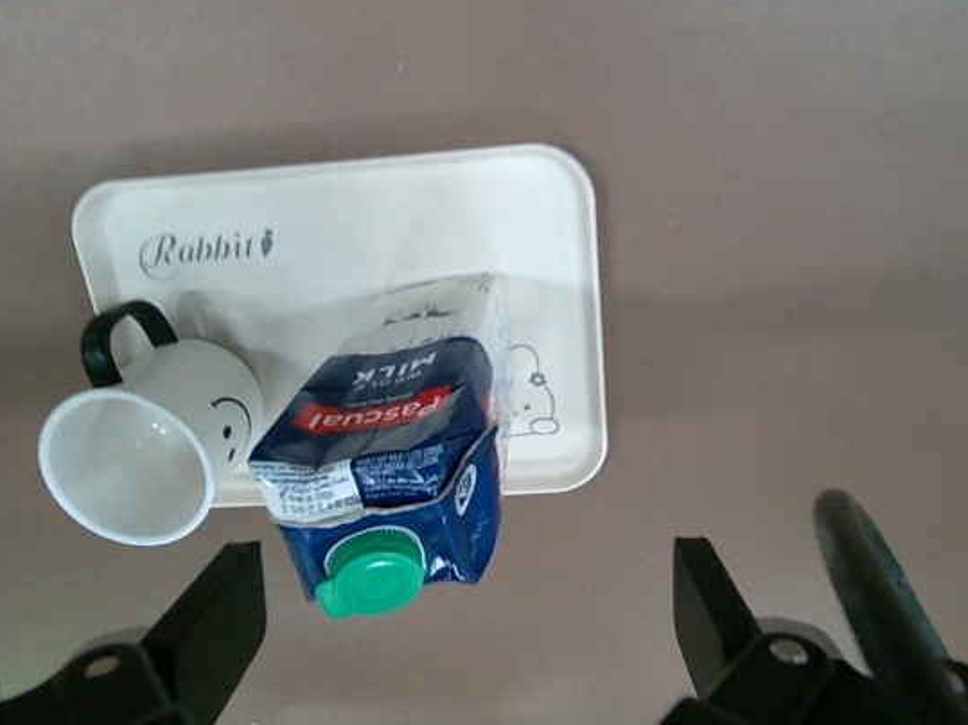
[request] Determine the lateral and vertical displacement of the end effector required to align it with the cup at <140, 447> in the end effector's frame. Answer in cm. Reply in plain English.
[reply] The alignment correction needed for the cup at <140, 447> in the gripper's frame is 21.3 cm left and 6.1 cm down.
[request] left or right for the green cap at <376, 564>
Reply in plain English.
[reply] The green cap at <376, 564> lies to the gripper's left.
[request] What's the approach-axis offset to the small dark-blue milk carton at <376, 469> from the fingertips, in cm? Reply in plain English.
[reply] The approach depth from the fingertips to the small dark-blue milk carton at <376, 469> is about 5.8 cm.
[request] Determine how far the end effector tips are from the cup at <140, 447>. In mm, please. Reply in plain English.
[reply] The separation between the fingertips and the cup at <140, 447> measures 334 mm.
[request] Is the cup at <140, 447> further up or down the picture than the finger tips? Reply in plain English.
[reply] In the picture, the cup at <140, 447> appears further up.
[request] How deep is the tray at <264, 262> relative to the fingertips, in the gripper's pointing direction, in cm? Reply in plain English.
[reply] Moving straight along its axis, the tool tip reaches the level of the tray at <264, 262> after 26.0 cm.
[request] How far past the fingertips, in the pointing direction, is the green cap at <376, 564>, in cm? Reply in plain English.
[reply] Moving straight along its axis, the tool tip reaches the level of the green cap at <376, 564> after 4.9 cm.
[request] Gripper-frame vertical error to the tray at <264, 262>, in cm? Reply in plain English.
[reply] For the arm to point straight at the tray at <264, 262>, its up/down shift in the tool frame is 5.1 cm up.
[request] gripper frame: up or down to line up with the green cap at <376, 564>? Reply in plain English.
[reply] For pointing at the green cap at <376, 564>, the required vertical shift in the tool frame is down.
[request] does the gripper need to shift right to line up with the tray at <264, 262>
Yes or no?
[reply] no
